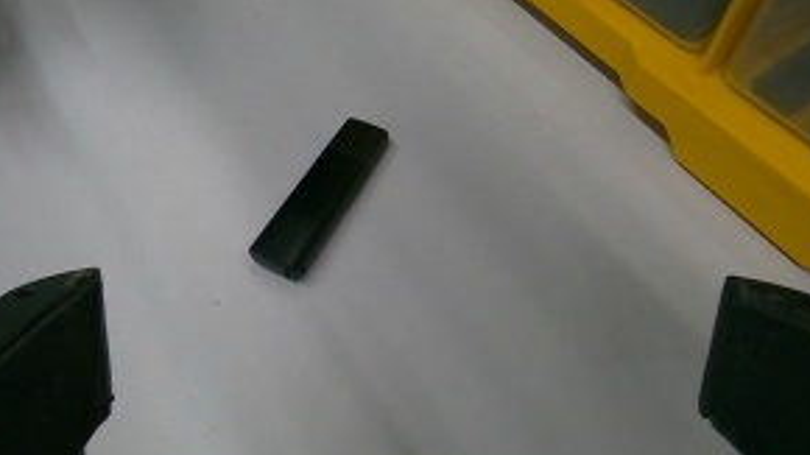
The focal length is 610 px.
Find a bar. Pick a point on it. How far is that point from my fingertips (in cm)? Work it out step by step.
Where the fingertips would meet: pixel (390, 278), depth ~ 11.2 cm
Bar: pixel (319, 196), depth ~ 19.5 cm
Ahead = object depth - fingertip depth = 19.5 - 11.2 = 8.3 cm
Right of the fingertips ~ -1.6 cm
Down from the fingertips ~ -2.1 cm
Distance = sqrt(ahead**2 + right**2 + down**2) = sqrt(8.3**2 + (-1.6)**2 + (-2.1)**2) = 8.7 cm
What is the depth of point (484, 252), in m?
0.188
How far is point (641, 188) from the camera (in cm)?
19.4
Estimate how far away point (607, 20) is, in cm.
20.1
